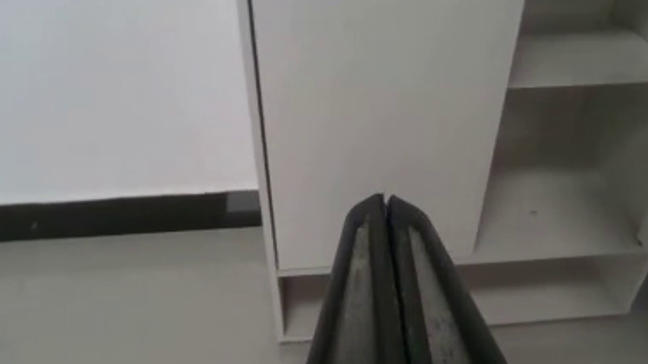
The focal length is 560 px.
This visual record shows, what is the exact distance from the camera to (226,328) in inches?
26.45

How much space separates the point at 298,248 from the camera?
0.561 m

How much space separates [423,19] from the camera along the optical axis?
17.51 inches

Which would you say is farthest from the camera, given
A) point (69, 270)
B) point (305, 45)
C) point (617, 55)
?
point (69, 270)

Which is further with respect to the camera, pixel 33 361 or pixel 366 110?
pixel 33 361

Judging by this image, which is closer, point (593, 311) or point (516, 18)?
point (516, 18)

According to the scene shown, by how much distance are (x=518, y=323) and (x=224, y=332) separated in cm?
36.4

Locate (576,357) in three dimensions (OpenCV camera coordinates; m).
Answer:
(0.301, 0.209, 0.640)

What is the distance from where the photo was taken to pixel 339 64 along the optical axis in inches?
18.01

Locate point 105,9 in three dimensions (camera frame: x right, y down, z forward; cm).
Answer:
(-24.1, -19.0, 64.7)

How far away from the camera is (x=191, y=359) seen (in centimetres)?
63.8

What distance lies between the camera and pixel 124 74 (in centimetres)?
68.5

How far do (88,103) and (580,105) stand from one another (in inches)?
24.53

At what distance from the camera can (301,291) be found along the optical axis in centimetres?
68.9

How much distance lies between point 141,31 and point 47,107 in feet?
0.509

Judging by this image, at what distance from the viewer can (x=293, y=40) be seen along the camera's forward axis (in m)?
0.443

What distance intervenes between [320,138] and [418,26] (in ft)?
0.398

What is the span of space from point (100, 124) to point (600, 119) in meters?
0.620

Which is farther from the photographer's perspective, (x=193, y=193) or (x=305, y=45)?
(x=193, y=193)

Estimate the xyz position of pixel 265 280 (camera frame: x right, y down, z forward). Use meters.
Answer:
(-0.077, 0.130, 0.731)

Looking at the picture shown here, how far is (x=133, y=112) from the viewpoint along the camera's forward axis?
0.710m

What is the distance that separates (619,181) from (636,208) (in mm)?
47

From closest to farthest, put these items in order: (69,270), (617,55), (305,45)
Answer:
(305,45), (617,55), (69,270)
